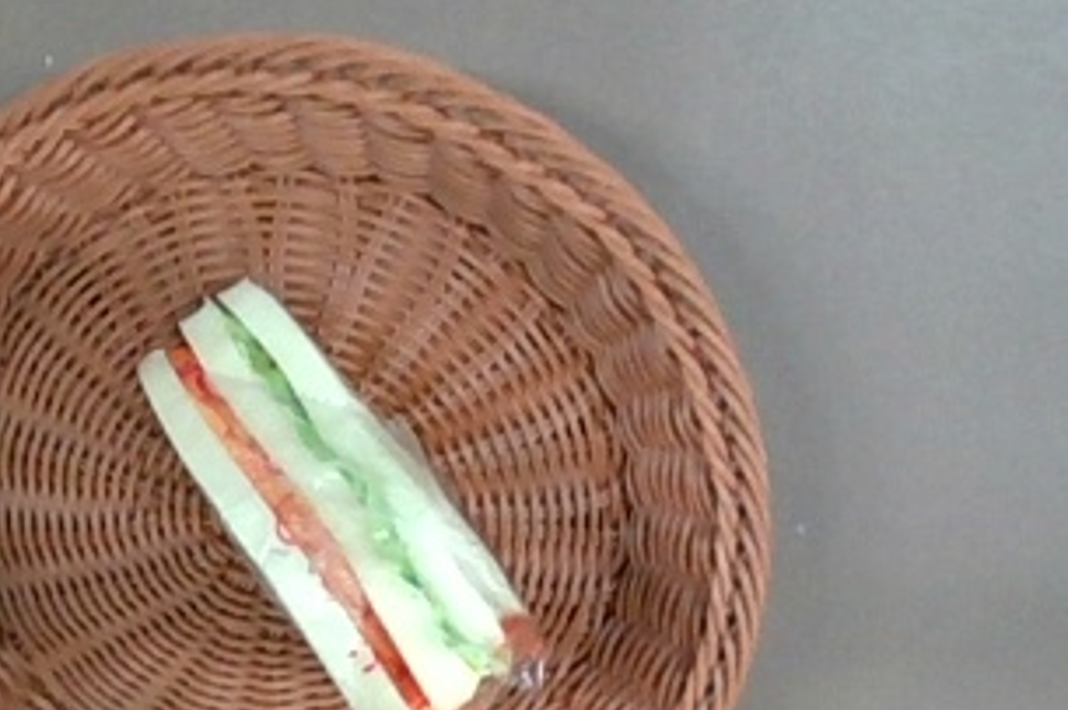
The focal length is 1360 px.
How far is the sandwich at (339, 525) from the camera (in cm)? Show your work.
True size ≈ 5.5 cm
Edges: (263, 580), (425, 464)
Size in the image = sqrt((425 - 263)^2 + (580 - 464)^2) = 199 px
Distance = focal length * true size / size in the image = 1360 * 5.5 / 199 = 37.6 cm
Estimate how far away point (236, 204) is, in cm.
41.9
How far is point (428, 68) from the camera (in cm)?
36.1
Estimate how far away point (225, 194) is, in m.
0.420
